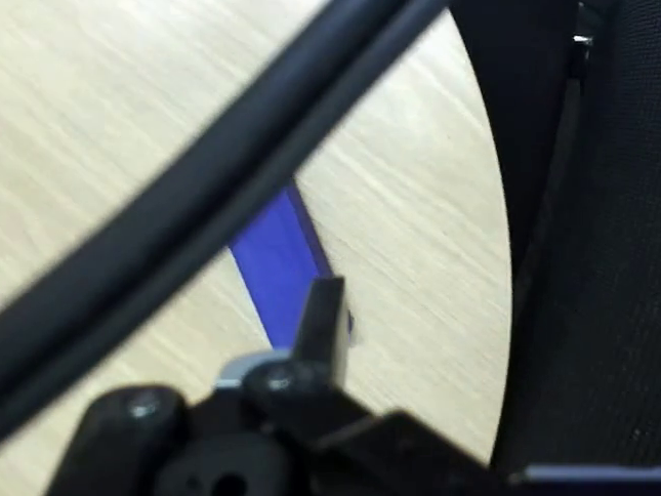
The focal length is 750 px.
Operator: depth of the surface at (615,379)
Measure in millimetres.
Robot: 418 millimetres
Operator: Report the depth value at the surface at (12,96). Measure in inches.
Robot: 20.3 inches
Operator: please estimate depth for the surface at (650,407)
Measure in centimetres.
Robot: 38.7 centimetres
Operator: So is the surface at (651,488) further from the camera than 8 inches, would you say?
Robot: No
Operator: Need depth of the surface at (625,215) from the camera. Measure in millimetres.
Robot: 437 millimetres
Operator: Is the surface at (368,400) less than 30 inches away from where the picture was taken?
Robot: Yes
